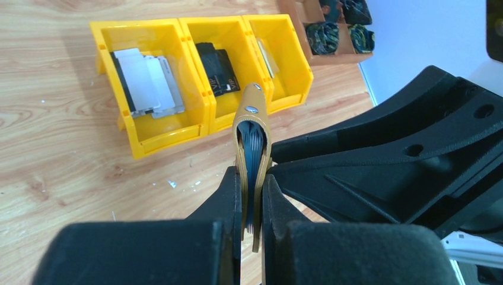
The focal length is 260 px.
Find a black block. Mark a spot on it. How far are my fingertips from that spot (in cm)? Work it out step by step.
Where the fingertips would meet: pixel (254, 177), depth ≈ 14.9 cm
Black block: pixel (217, 68), depth ≈ 47.3 cm
Ahead = object depth − fingertip depth = 47.3 − 14.9 = 32.4 cm
Right of the fingertips ≈ -7.1 cm
Down from the fingertips ≈ -16.0 cm
Distance = √(ahead² + right² + down²) = √(32.4² + (-7.1)² + (-16.0)²) = 36.8 cm
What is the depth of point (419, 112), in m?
0.153
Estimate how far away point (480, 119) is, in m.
0.112
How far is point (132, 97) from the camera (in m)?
0.384
